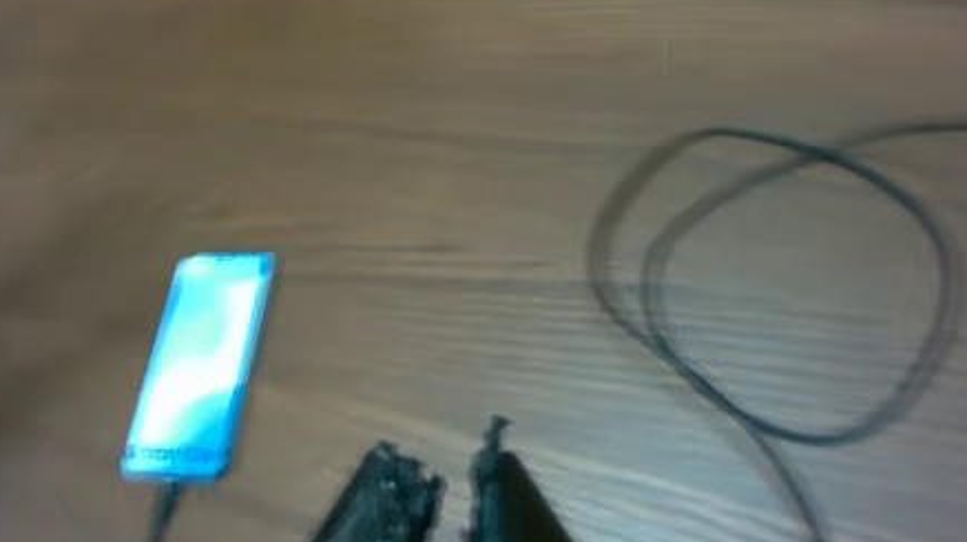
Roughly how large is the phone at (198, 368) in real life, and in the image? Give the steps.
Actual span ≈ 15.9 cm
Edge pixels: (171, 482), (225, 256)
Span in pixels = √((225 - 171)² + (482 - 256)²) = 232 px
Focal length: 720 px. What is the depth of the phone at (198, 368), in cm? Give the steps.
Depth = focal length · actual span / span in pixels = 720 · 15.9 / 232 = 49.3 cm
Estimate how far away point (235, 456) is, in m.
0.47
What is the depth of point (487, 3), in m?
0.61
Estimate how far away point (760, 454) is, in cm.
39.8
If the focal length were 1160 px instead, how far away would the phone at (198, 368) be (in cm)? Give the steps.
Depth = focal length · actual span / span in pixels = 1160 · 15.9 / 232 = 79.5 cm
